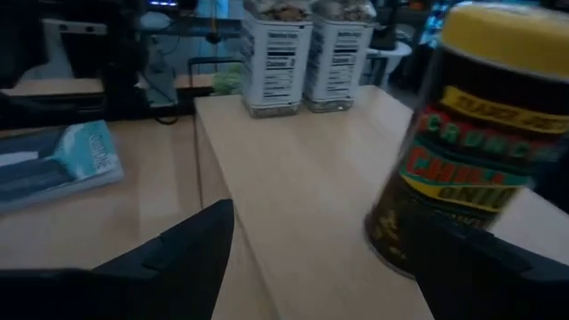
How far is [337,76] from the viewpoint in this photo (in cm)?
24.0

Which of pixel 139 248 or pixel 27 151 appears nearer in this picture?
pixel 139 248

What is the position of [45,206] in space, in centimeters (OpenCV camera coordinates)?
(-26.7, 5.2, 32.6)

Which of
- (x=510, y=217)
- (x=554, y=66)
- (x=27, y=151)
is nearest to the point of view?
(x=554, y=66)

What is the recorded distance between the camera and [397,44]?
163.6 centimetres

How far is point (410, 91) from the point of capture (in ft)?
9.292

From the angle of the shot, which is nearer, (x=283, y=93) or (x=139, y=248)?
(x=139, y=248)

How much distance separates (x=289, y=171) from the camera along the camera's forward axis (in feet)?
0.617

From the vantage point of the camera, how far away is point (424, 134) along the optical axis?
10.7 centimetres

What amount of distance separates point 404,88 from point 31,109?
2969 mm

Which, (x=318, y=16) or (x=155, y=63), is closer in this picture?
(x=318, y=16)

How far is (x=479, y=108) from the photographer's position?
91 millimetres

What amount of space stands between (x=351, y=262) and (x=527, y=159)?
83 millimetres

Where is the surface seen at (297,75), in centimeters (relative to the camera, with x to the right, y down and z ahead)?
(1.1, -6.6, 22.6)

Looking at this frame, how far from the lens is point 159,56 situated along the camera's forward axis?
0.613 m

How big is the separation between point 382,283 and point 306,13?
17.5 cm

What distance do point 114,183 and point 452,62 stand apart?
385 millimetres

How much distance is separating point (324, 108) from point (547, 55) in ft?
0.593

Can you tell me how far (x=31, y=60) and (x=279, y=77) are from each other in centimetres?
20.0

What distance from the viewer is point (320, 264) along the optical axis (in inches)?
5.47

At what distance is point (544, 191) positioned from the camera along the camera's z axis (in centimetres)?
159.2

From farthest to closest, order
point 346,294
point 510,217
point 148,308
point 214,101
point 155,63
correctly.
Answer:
point 155,63 > point 214,101 > point 510,217 > point 346,294 > point 148,308

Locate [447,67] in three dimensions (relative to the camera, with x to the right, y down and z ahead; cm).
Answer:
(5.4, -3.0, 9.5)
